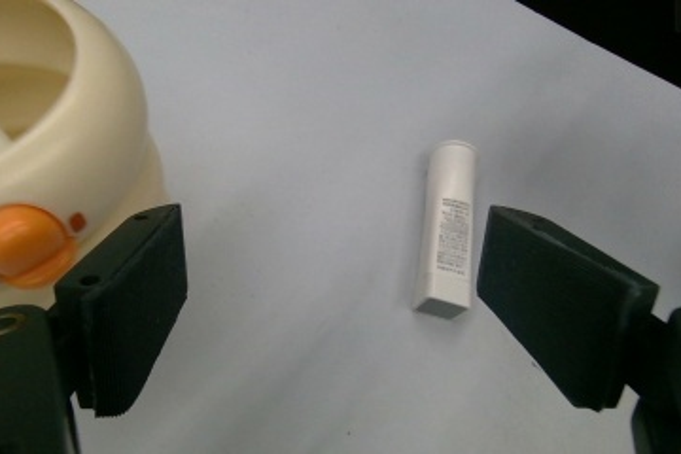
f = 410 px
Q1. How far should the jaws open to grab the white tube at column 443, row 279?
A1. Somewhere near 2.1 centimeters.

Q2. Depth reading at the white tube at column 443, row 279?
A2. Around 17.4 centimeters.

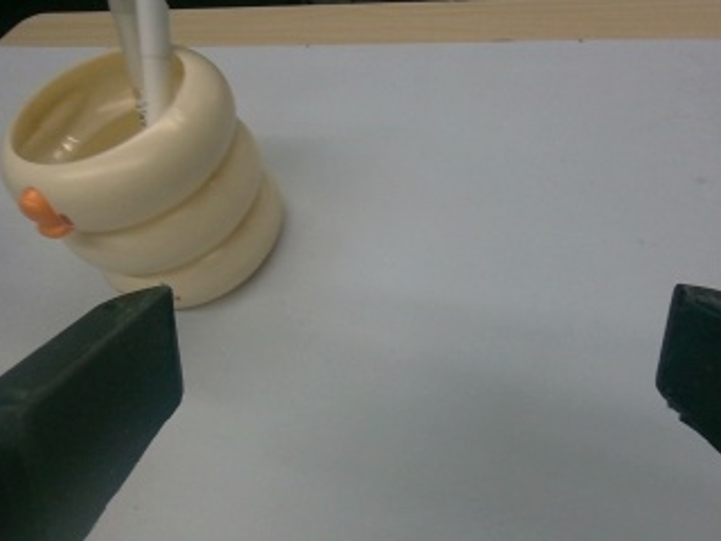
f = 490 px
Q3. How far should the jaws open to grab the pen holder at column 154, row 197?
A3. Somewhere near 9.6 centimeters.

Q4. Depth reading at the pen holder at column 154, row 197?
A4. Around 19.1 centimeters.

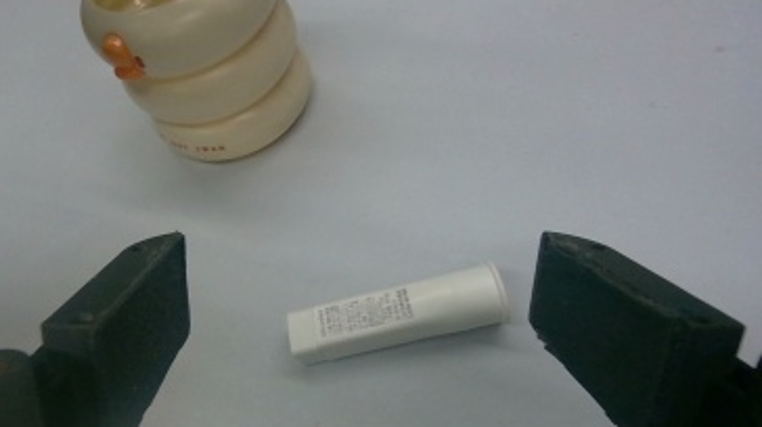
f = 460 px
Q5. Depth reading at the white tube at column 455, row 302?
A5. Around 17.7 centimeters.

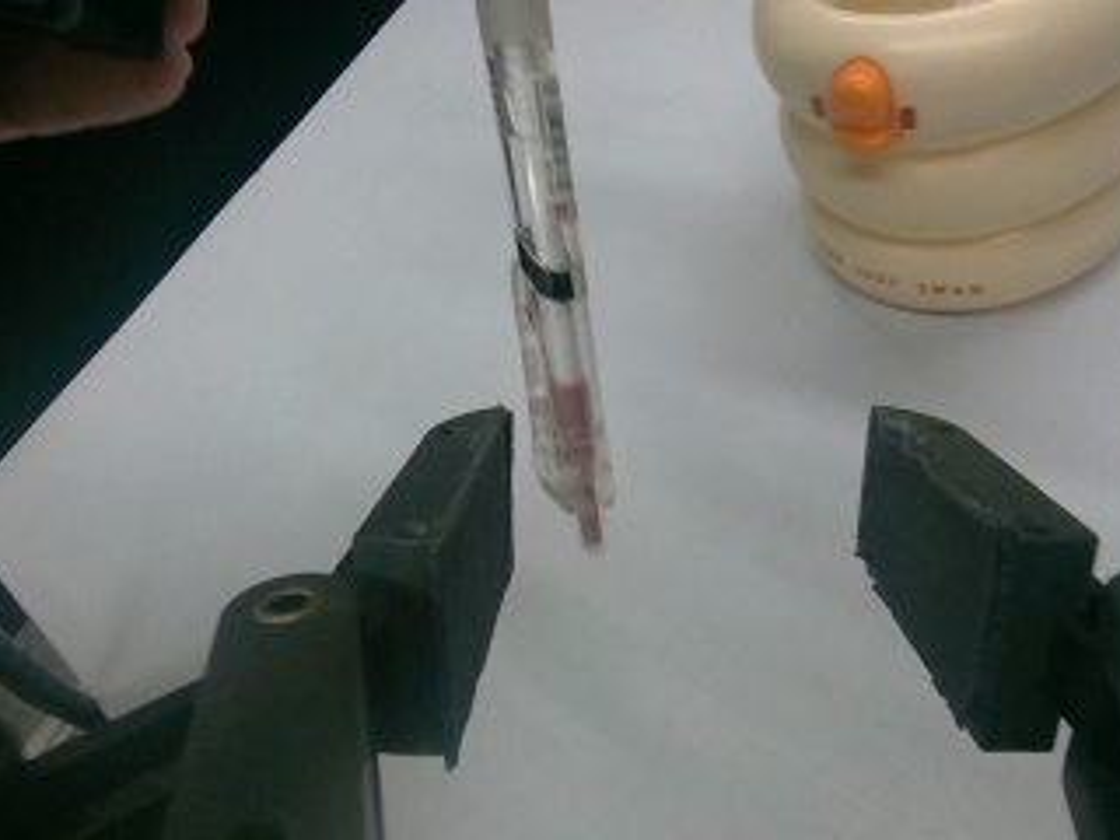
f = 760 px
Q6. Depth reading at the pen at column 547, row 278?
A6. Around 13.3 centimeters.

